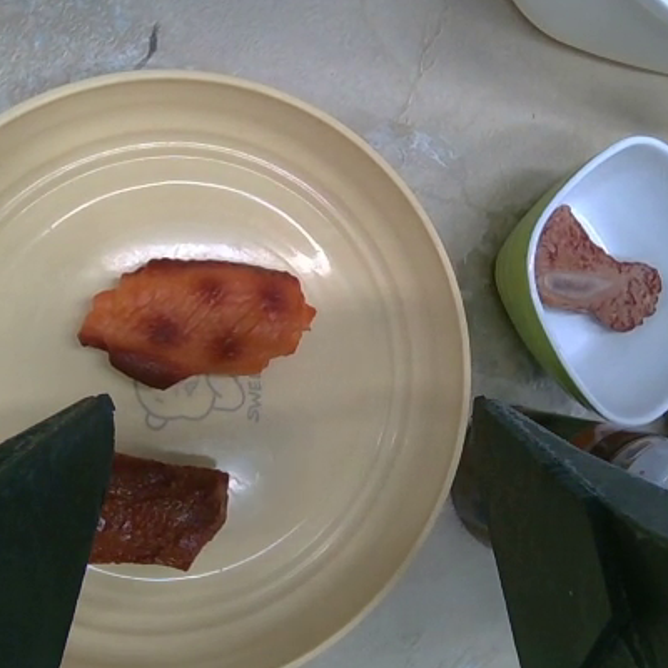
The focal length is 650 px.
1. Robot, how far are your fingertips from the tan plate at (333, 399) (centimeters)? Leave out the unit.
10
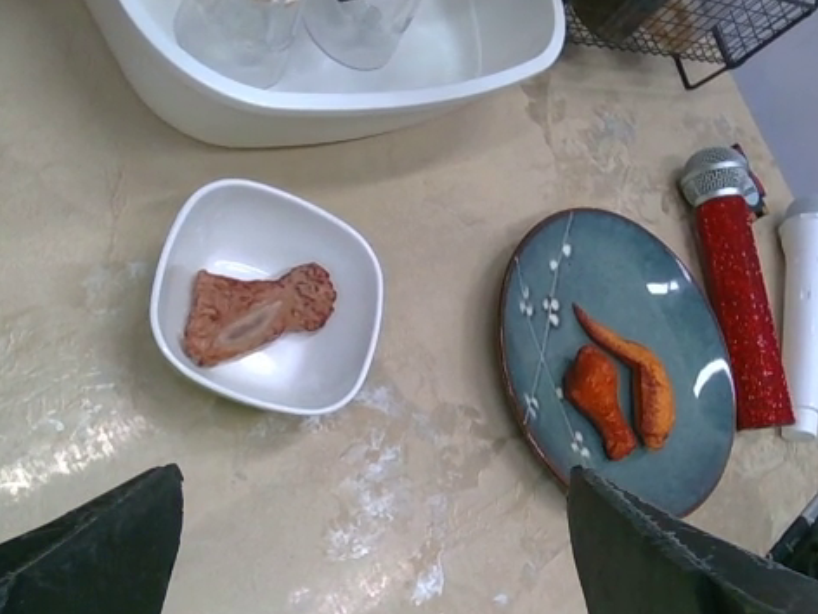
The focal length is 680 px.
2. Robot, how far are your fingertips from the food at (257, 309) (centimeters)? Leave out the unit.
19
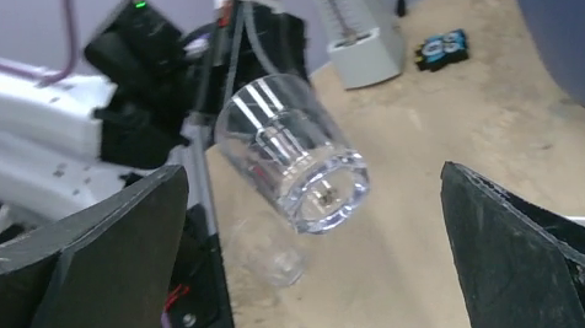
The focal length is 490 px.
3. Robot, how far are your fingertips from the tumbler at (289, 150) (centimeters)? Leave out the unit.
9
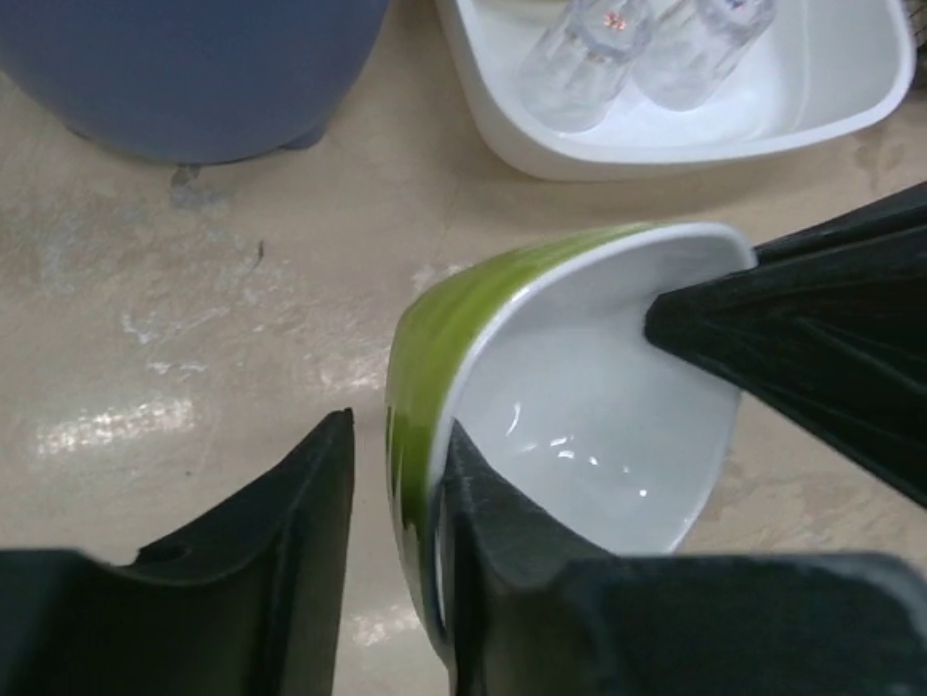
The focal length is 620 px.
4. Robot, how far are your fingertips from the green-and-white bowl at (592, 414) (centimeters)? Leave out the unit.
6
